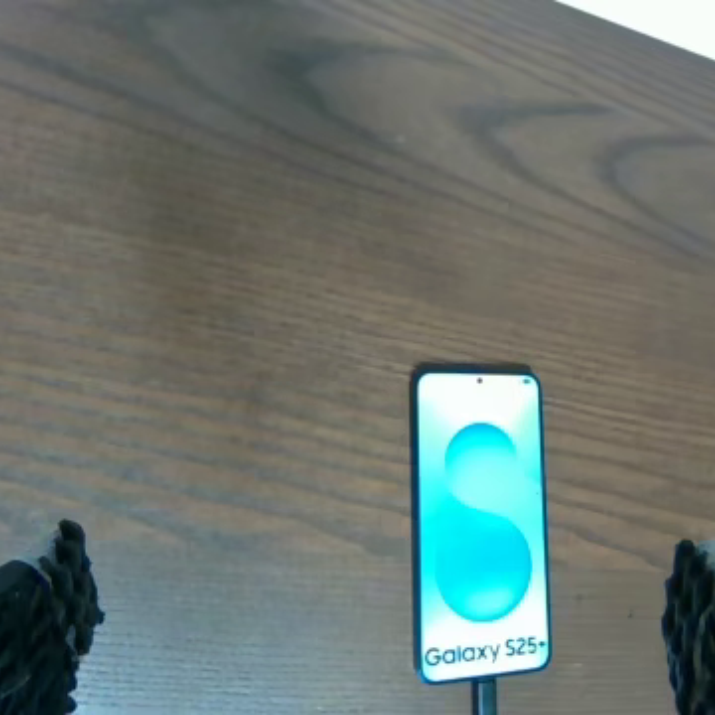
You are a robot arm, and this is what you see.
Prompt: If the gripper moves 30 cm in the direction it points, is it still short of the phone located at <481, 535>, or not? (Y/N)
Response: N

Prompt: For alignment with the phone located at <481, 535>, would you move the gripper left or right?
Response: Right, judging by the image.

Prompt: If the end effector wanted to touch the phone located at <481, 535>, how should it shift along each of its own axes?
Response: Shift 4.9 cm to the right, 15.8 cm down and 19.0 cm forward.

